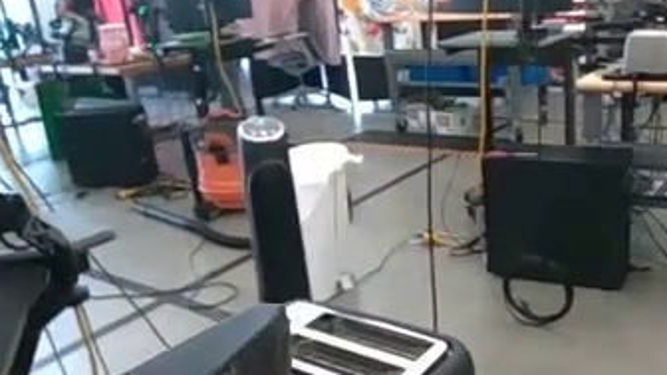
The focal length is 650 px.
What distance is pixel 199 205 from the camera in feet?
13.382

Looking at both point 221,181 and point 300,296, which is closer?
point 300,296

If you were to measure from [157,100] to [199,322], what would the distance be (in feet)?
9.738

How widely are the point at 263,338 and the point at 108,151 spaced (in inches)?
203.65

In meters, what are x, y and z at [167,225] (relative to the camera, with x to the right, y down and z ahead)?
(-0.987, 0.233, 4.141)

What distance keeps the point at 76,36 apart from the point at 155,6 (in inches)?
29.17

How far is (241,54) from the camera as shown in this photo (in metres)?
5.206

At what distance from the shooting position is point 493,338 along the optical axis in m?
2.409

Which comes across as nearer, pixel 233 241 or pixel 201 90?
pixel 233 241

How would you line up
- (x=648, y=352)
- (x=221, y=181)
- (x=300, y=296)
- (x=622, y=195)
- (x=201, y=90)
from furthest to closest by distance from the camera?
(x=201, y=90)
(x=221, y=181)
(x=622, y=195)
(x=648, y=352)
(x=300, y=296)

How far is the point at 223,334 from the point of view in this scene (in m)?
0.090

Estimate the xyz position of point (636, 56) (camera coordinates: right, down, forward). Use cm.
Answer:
(120.8, -52.8, 243.6)

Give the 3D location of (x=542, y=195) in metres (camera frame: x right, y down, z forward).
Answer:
(0.864, 0.032, 2.566)

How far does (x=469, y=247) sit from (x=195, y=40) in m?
2.860

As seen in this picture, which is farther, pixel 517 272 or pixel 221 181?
pixel 221 181

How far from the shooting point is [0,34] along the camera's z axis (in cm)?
541.1

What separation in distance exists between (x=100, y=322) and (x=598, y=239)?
2193 mm

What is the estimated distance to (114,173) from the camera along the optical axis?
5032 millimetres

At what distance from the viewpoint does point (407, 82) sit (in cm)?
543.0

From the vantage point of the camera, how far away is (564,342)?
2.294 metres

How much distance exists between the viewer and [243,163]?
1.775 meters

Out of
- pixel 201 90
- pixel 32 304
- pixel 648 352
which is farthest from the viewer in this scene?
pixel 201 90

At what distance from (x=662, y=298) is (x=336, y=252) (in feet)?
4.730
